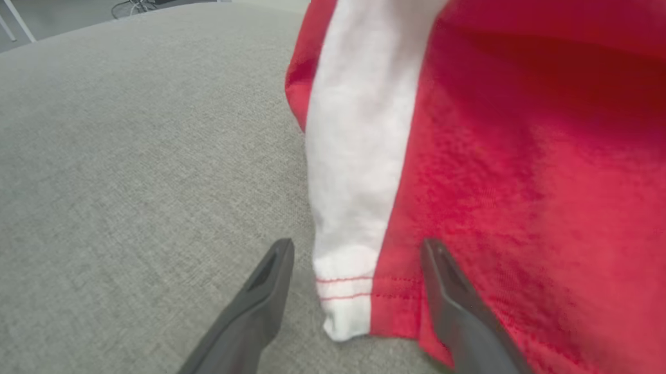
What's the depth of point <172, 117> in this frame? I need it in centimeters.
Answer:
18.9 cm
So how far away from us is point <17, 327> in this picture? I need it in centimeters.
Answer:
10.3 cm
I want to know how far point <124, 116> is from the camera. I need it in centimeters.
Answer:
19.3 cm
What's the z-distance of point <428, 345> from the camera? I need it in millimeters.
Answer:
85 mm
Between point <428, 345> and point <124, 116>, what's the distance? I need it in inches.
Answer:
7.9 in
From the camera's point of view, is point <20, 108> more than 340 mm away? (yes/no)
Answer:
no
